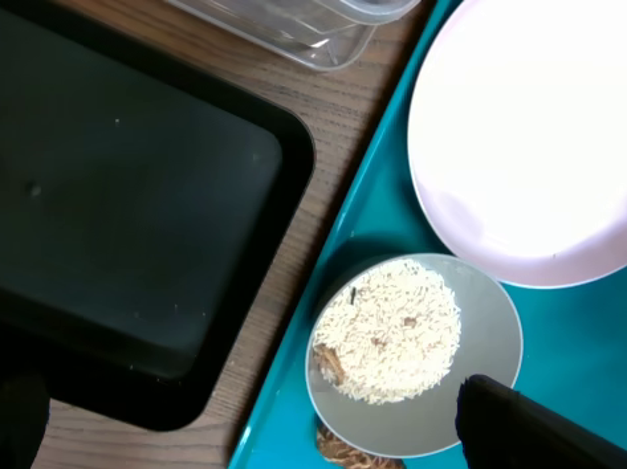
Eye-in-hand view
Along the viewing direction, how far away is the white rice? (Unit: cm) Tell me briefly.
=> 25.8cm.
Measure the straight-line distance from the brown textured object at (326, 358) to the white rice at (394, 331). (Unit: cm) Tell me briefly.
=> About 4.3cm apart.
